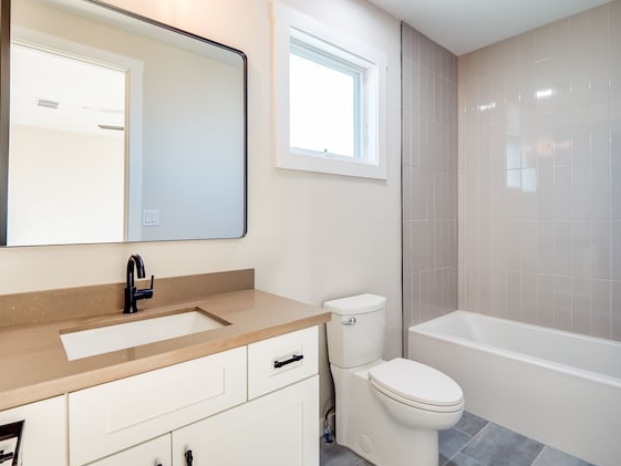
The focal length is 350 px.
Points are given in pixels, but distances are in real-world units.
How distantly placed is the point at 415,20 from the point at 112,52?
2.00 m

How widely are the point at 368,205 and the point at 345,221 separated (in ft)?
0.74

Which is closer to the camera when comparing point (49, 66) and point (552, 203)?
point (49, 66)

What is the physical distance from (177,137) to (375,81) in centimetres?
135

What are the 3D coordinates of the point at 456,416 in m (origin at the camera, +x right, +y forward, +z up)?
(0.62, 1.50, -0.78)

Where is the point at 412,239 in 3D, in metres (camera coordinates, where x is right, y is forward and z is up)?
(0.73, 2.49, -0.05)

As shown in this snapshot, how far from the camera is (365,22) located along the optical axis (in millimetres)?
2132

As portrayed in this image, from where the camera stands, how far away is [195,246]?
149 cm

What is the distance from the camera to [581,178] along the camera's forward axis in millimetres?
2276

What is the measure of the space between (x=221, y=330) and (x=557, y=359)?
2.46 meters

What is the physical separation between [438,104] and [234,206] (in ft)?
6.49

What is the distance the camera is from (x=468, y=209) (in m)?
2.90

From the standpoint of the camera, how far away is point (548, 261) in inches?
97.0

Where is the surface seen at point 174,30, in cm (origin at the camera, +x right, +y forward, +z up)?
(-54, 139, 81)

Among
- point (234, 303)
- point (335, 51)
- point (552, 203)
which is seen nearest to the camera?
point (234, 303)

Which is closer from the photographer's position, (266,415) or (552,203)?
(266,415)

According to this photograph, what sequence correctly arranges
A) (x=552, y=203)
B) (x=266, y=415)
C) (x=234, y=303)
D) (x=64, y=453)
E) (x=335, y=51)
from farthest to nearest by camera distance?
1. (x=552, y=203)
2. (x=335, y=51)
3. (x=234, y=303)
4. (x=266, y=415)
5. (x=64, y=453)

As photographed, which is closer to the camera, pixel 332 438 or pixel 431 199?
pixel 332 438

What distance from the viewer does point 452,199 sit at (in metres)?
2.87

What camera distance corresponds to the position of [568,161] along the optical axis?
233 cm

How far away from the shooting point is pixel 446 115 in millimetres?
2784

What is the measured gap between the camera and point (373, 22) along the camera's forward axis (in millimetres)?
2183

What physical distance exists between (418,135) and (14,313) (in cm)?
240
